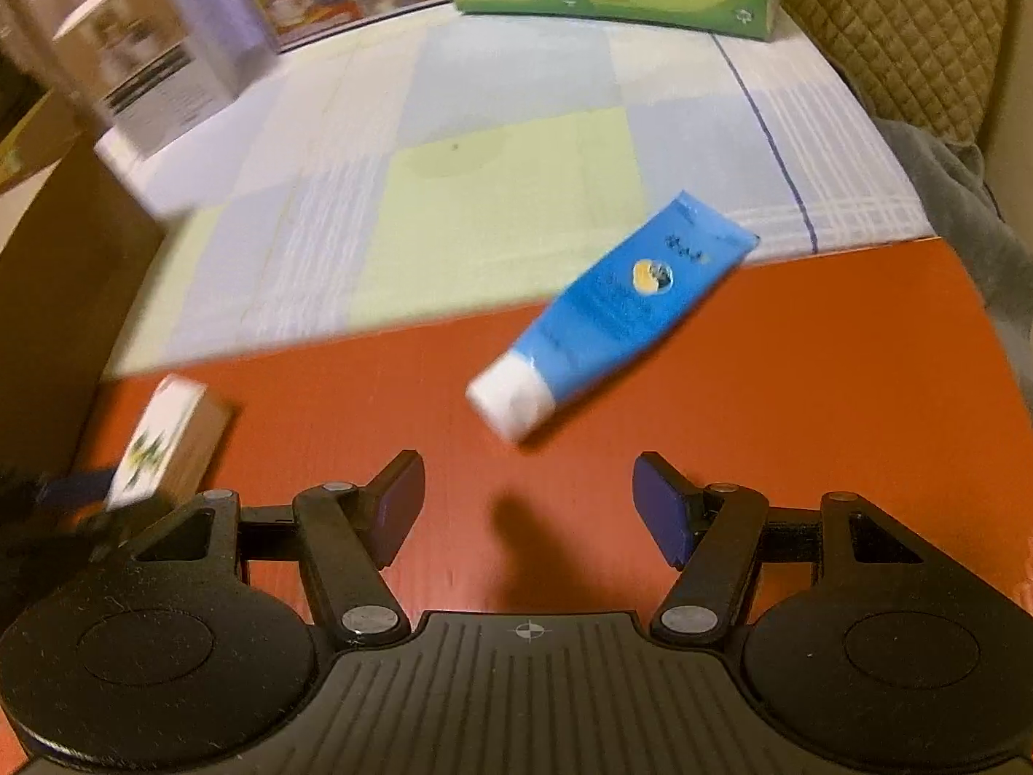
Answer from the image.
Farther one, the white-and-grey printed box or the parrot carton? The white-and-grey printed box is the farther one.
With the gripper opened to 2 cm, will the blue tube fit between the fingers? no
